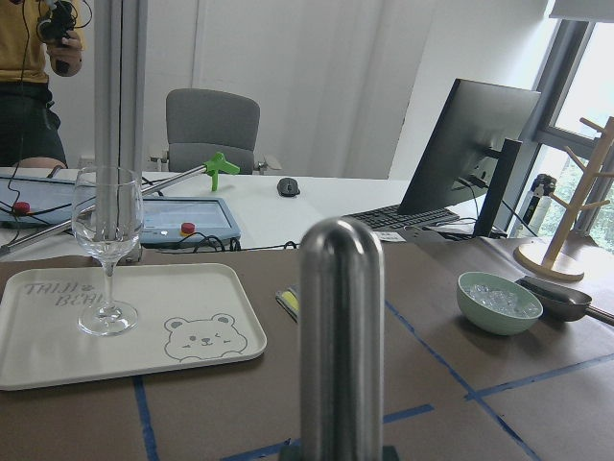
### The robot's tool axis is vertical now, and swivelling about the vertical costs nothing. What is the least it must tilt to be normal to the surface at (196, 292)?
1°

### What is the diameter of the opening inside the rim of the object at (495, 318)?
12.4 centimetres

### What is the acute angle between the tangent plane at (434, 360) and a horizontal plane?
0°

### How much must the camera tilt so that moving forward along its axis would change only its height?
66°

